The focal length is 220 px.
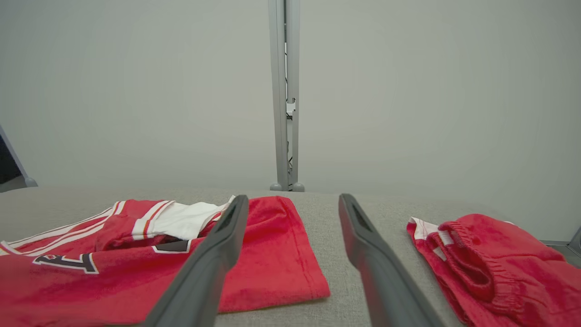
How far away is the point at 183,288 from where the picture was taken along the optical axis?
2.36 inches

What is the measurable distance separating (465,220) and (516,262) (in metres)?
0.060

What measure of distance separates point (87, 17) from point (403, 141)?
92.4cm

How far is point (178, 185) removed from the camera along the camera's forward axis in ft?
2.508

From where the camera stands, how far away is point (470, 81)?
554mm

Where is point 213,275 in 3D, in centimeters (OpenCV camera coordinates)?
(-2.4, 2.9, 6.8)

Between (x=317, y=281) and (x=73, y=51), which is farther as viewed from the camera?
(x=73, y=51)

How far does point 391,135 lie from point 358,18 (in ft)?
1.002

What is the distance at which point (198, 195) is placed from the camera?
0.412m

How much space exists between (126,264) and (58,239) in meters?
0.151

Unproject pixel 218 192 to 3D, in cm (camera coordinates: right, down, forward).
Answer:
(-13.8, 2.2, 42.7)

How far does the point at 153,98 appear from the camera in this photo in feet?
2.113

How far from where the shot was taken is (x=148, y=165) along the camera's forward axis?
0.741m

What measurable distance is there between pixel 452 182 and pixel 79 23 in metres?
1.151

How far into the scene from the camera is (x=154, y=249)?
0.220 meters

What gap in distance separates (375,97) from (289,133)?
0.834 ft

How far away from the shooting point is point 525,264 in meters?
0.200

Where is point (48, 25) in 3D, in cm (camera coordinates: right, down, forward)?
(-67.2, -43.0, 57.3)

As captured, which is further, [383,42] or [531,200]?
[531,200]

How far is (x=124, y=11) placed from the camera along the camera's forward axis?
0.551m

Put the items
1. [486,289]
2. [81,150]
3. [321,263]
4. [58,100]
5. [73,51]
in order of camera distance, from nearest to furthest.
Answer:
[486,289]
[321,263]
[73,51]
[58,100]
[81,150]

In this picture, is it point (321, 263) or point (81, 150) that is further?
point (81, 150)

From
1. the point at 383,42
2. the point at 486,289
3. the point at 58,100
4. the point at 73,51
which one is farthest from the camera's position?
the point at 58,100
